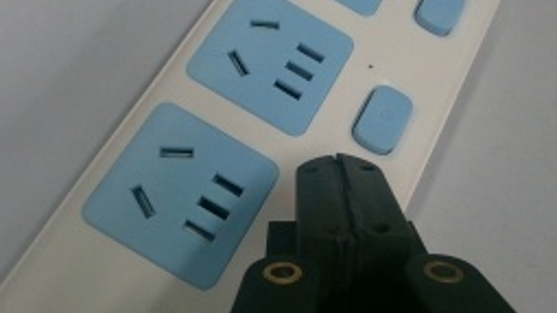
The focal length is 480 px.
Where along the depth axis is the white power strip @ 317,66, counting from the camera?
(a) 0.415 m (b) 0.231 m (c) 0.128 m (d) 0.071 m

(c) 0.128 m

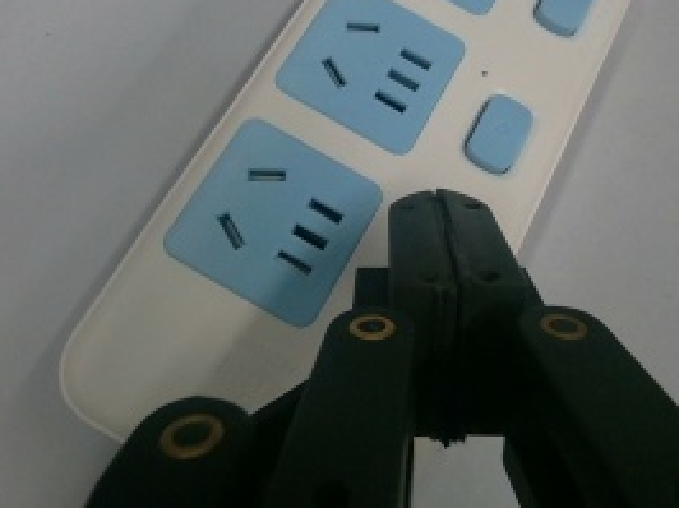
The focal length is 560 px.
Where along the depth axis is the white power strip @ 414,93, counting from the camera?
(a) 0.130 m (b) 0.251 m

(a) 0.130 m

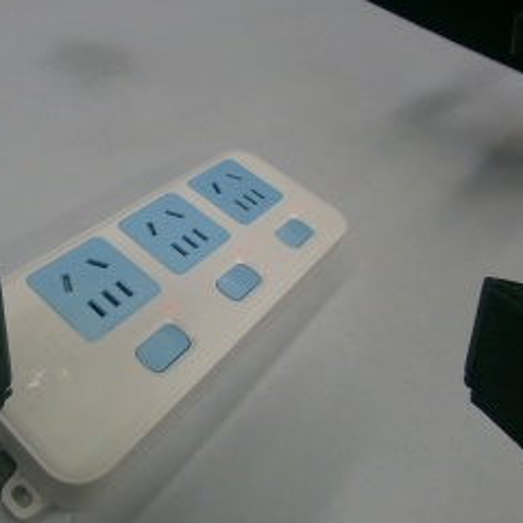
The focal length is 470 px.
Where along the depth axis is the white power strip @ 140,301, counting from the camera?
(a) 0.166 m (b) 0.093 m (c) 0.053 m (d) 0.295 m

(a) 0.166 m

